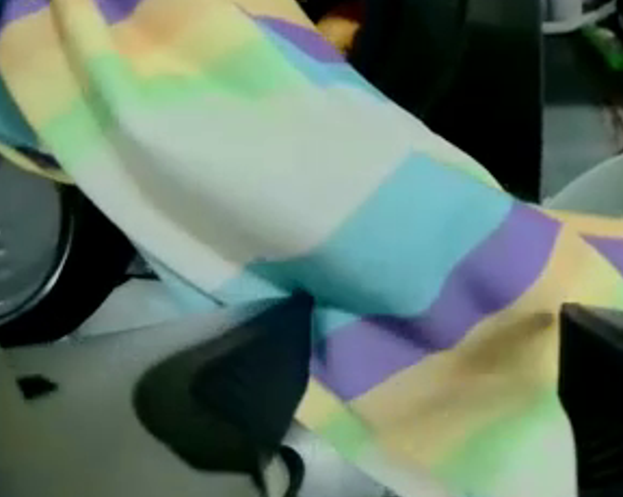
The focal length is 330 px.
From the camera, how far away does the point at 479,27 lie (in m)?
0.19

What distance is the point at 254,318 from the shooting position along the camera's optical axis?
0.08 m

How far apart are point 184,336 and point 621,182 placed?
10.47 inches

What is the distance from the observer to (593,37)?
1.612ft

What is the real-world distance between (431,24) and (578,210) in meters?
0.19

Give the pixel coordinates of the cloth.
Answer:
(280,150)

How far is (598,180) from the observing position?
16.2cm

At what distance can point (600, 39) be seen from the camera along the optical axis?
475 millimetres

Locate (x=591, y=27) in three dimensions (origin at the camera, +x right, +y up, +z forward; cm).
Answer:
(71.4, 56.4, 50.6)

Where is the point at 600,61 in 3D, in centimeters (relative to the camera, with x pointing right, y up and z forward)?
(66.4, 41.7, 47.6)

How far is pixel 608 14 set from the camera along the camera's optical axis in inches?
18.37

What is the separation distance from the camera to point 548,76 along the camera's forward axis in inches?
21.29

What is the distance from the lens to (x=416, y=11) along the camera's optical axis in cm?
20.9
